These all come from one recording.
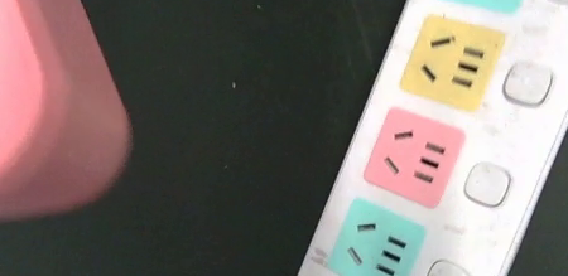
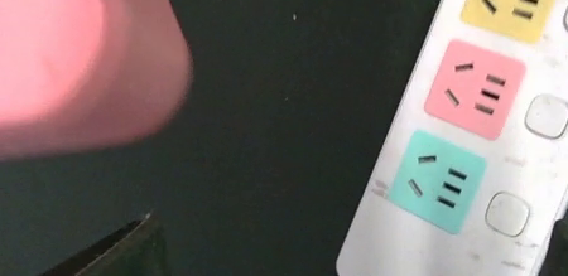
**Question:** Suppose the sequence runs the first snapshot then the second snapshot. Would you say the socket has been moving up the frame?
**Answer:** Yes

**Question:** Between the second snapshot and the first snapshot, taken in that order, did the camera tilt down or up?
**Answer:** Up

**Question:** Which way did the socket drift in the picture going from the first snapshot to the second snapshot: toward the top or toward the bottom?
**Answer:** Toward the top

